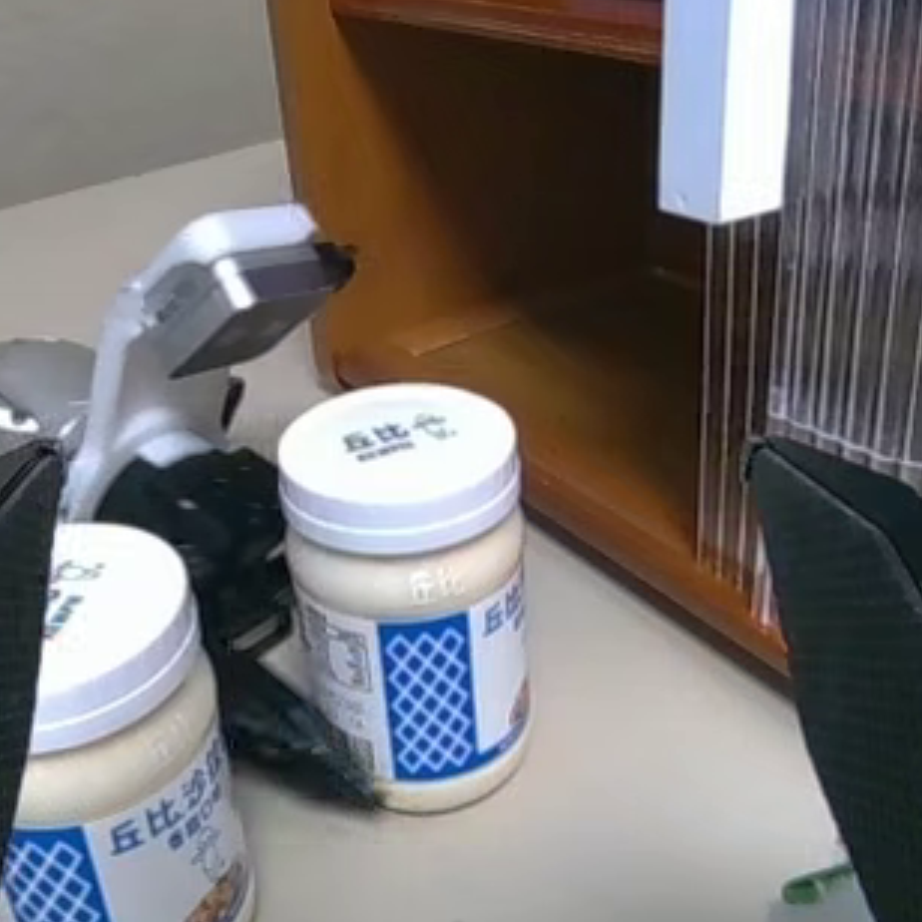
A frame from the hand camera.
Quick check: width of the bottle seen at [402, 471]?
5.1 cm.
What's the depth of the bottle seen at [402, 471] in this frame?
25.9 cm.
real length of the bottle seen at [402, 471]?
10.2 cm.
